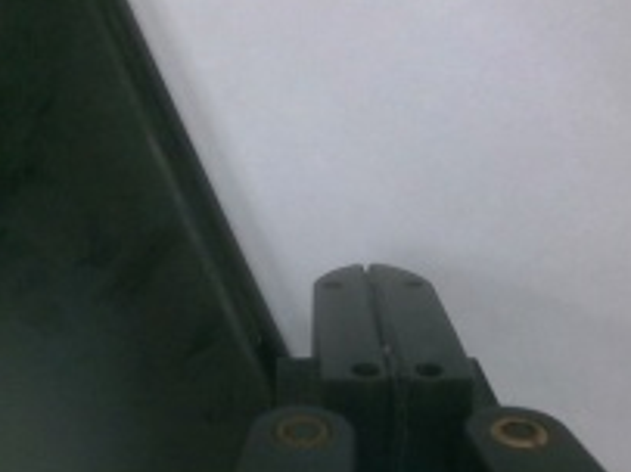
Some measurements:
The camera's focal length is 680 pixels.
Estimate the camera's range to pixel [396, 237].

5 in

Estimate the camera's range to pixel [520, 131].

5 in

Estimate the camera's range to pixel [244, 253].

5 in

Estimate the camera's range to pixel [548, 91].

5 in

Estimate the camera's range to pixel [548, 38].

5 in

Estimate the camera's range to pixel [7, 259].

4 in

